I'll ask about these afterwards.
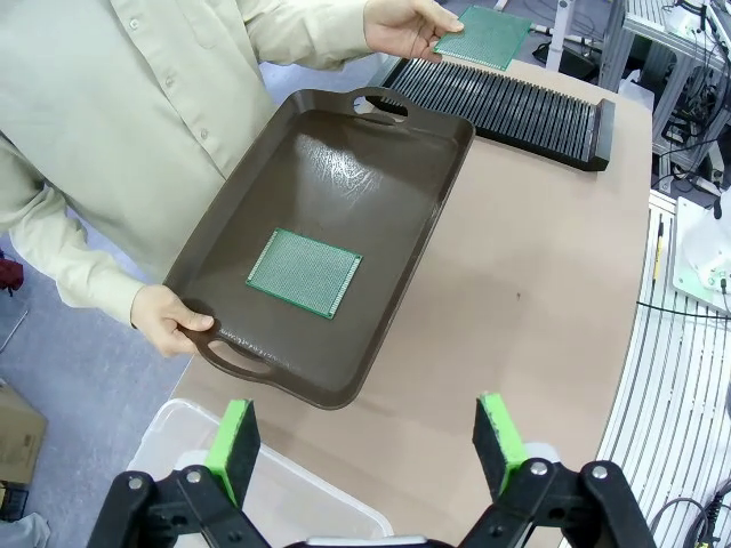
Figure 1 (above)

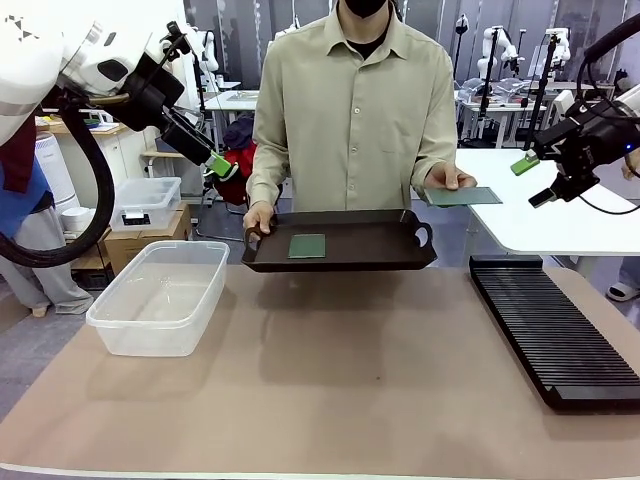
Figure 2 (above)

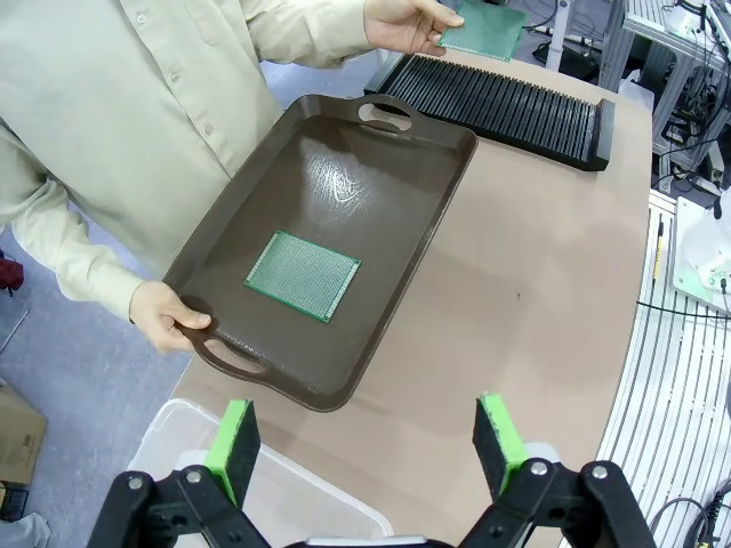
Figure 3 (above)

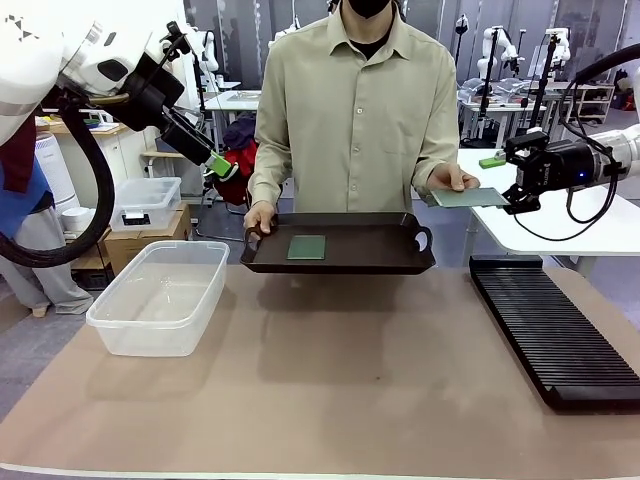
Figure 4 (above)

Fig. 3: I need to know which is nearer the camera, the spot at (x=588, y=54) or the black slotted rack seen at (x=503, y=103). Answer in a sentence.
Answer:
Between the spot at (x=588, y=54) and the black slotted rack seen at (x=503, y=103), the one more in the foreground is the black slotted rack seen at (x=503, y=103).
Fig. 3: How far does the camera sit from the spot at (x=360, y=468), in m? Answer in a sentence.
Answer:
The depth of the spot at (x=360, y=468) is 0.498m.
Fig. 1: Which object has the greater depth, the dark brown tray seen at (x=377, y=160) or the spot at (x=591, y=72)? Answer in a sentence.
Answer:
Given the dark brown tray seen at (x=377, y=160) and the spot at (x=591, y=72), the farther one from the lens is the spot at (x=591, y=72).
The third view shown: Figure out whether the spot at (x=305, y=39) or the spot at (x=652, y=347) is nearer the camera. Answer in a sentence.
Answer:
Measured from the camera, the closer of the spot at (x=652, y=347) and the spot at (x=305, y=39) is the spot at (x=305, y=39).
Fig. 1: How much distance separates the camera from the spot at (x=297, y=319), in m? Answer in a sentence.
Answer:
The camera sees the spot at (x=297, y=319) at a depth of 0.471m.
